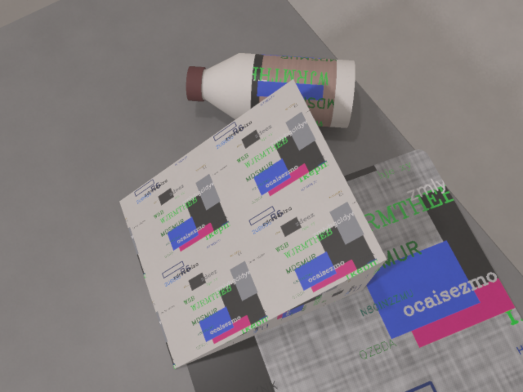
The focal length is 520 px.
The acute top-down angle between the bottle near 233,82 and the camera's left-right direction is 5 deg.
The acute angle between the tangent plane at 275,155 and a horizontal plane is 30 deg.
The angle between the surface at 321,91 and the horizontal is 31 deg.
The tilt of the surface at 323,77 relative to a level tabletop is 10 deg.
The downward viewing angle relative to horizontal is 68 deg.
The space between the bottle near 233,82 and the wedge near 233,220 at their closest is 0.004m.
